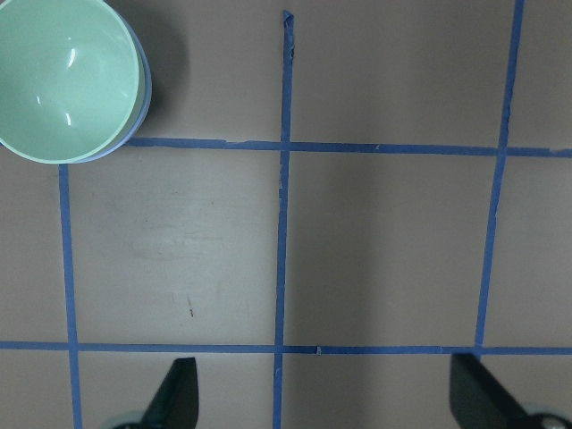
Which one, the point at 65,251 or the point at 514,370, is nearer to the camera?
the point at 65,251

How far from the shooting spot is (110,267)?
0.469 meters

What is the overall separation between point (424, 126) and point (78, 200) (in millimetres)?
388

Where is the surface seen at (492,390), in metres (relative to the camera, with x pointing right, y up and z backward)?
(0.058, -0.050, -0.118)

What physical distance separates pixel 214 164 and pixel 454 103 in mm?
268

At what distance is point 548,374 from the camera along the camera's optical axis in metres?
0.506

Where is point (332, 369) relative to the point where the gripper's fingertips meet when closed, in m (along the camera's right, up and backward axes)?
(0.041, -0.127, -0.339)

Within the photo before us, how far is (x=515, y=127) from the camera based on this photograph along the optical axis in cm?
45.3

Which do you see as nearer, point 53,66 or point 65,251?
point 53,66

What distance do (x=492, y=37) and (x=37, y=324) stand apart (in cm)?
59.7

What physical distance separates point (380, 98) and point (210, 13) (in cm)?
19.7

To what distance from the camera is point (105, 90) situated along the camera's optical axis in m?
0.426

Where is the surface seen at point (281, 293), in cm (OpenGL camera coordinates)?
(-0.8, -9.0, -48.1)

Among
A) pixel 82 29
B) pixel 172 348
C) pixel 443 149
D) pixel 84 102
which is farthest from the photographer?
pixel 172 348

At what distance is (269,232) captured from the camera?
468 millimetres

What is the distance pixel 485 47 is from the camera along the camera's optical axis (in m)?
0.439

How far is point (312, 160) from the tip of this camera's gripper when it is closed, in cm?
31.8

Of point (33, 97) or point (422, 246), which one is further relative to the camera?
point (422, 246)

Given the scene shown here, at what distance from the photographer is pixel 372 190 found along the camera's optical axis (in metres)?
0.463

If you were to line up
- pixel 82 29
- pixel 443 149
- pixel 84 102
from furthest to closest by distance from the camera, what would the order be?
pixel 443 149
pixel 84 102
pixel 82 29

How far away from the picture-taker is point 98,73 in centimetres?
42.2

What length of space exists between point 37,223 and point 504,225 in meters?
0.524

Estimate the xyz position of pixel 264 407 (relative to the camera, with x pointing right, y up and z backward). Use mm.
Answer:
(-30, -233, -505)

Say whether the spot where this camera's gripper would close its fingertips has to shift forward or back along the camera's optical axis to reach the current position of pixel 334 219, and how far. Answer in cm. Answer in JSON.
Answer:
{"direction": "forward", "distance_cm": 30.7}

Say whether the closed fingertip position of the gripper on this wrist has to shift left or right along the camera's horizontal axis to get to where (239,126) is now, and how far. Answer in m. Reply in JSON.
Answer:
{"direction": "left", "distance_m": 0.065}

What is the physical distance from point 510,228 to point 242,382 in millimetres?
361

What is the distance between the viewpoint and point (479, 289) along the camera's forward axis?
487 mm
